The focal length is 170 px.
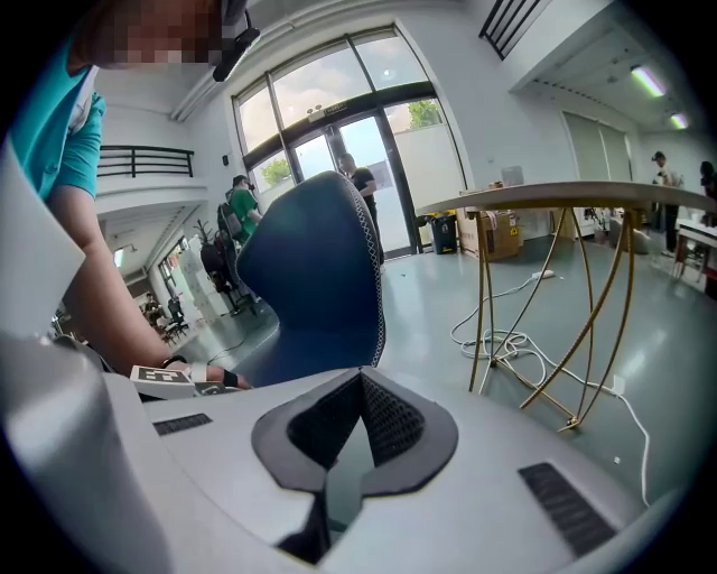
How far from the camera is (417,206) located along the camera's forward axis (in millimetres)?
2416

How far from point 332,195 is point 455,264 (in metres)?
1.868

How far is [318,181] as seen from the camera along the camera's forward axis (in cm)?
34.9

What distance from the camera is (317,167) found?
7.921 ft

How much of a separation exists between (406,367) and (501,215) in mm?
1743

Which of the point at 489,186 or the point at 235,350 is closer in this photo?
the point at 235,350

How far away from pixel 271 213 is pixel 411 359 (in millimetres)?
831

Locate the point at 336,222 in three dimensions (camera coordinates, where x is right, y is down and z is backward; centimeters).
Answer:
(-4.5, -12.3, -31.4)

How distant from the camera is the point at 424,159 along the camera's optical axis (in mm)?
2125

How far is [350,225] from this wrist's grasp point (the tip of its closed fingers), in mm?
247

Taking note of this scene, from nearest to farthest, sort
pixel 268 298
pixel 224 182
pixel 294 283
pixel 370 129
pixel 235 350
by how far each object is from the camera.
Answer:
pixel 294 283
pixel 268 298
pixel 235 350
pixel 370 129
pixel 224 182

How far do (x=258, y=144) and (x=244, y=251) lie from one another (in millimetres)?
3600

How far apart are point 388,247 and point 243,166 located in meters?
3.147

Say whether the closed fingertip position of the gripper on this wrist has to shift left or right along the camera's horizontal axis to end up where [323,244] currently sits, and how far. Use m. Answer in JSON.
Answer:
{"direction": "left", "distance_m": 0.069}

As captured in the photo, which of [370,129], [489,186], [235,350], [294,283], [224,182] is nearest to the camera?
[294,283]

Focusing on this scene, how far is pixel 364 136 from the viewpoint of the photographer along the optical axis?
2.128m

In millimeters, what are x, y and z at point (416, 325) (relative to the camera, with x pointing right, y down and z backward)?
(353, 248, -1024)

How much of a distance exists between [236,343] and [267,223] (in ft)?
5.990

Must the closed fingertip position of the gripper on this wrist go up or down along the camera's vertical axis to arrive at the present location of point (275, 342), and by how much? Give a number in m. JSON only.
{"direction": "down", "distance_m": 0.111}

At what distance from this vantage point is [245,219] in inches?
58.03

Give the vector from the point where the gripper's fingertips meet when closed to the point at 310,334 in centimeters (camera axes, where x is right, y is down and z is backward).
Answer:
(-12.6, 7.8, -33.4)

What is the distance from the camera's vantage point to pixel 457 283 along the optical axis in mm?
1358

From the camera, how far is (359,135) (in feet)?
6.998

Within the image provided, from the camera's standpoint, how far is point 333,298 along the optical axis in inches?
14.76

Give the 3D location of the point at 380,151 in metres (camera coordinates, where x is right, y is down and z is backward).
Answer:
(0.310, -2.047, -2.189)

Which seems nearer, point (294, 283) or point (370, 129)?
point (294, 283)

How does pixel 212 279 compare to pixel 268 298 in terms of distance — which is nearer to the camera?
pixel 268 298
